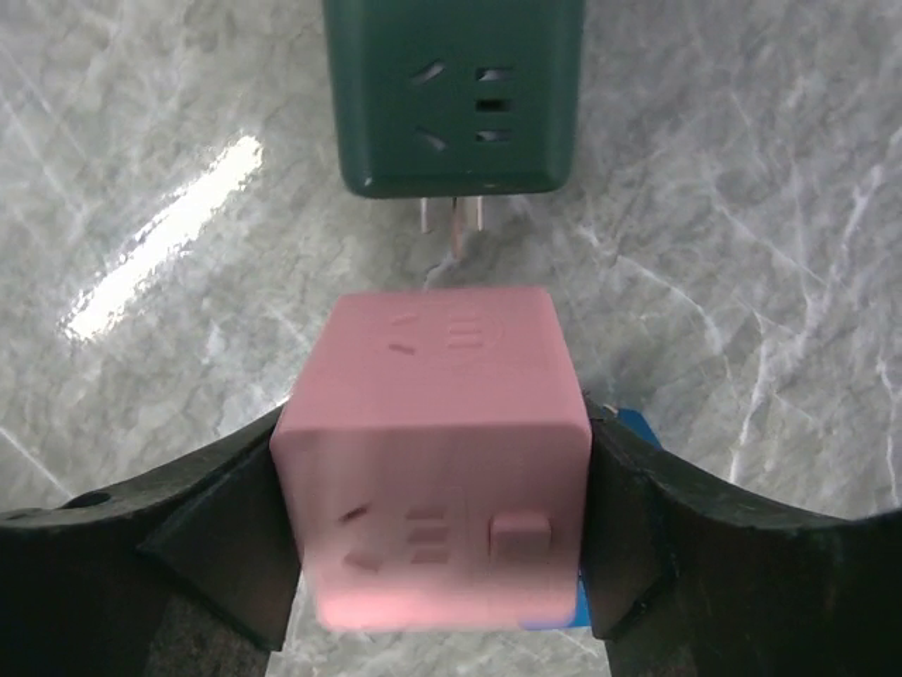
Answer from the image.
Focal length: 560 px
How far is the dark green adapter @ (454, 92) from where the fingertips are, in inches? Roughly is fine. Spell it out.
Three inches
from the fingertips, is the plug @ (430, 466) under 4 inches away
Yes
